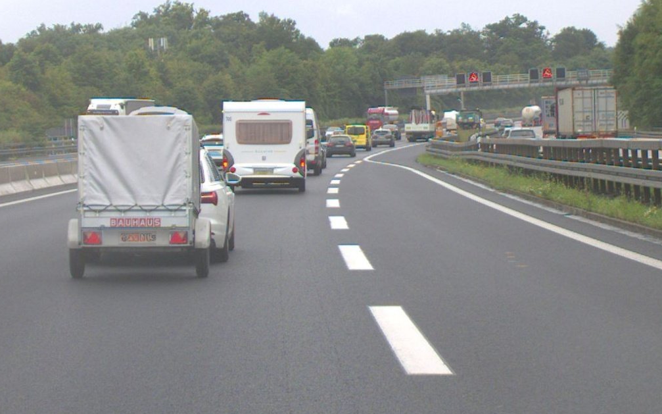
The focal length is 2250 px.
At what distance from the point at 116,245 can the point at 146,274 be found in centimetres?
46

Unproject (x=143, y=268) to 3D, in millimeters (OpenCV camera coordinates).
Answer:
(-1978, 642, 23723)

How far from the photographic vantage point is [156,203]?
23.8 m

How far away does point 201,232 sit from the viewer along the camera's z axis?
78.1 feet

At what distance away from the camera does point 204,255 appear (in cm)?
2434

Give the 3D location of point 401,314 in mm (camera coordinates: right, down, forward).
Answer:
(617, 931, 19721)

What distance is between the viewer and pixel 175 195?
23.8 metres

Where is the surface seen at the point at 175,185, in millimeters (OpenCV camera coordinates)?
(-1642, -224, 23788)

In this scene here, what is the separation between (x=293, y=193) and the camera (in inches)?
2413

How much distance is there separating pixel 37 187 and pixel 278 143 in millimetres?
6947

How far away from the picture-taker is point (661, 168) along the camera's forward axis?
41476 millimetres

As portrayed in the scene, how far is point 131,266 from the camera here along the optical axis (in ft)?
78.0

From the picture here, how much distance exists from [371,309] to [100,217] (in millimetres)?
4503

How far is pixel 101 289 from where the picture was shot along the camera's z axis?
22937 mm

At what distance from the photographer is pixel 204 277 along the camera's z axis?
80.0 ft
